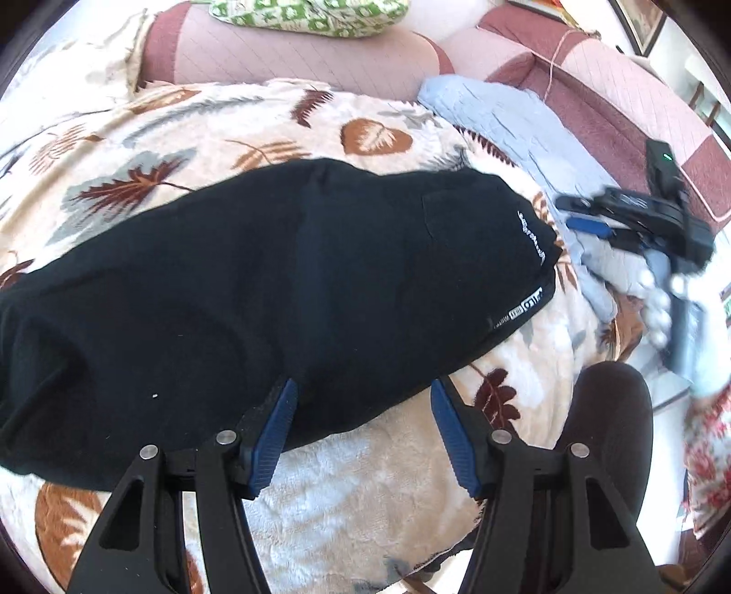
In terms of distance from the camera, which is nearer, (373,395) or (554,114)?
(373,395)

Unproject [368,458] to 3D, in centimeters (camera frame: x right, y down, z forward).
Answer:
(0.2, 8.1, 13.6)

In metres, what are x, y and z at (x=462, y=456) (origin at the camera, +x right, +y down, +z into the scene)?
(0.029, 0.045, 0.072)

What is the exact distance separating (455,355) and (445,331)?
0.057ft

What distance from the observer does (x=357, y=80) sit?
1.620 feet

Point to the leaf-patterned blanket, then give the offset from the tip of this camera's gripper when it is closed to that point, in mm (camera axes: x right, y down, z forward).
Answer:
(365, 493), offset (1, 64, -5)

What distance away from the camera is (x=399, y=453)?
142 millimetres

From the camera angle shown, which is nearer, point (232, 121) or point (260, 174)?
point (260, 174)

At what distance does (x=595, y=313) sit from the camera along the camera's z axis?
31.6 cm

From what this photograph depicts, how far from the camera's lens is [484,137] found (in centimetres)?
43.6

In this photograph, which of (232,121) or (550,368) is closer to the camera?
(550,368)

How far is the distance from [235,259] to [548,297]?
29.6cm

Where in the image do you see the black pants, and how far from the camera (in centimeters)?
(283, 292), 15.9 centimeters

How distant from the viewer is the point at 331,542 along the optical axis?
0.349 feet

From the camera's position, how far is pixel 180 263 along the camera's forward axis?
145 mm

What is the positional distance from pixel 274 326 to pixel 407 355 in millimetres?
77

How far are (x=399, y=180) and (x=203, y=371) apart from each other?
0.213 meters

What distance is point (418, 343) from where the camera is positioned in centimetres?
16.7

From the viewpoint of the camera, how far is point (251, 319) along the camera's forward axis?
0.479 ft
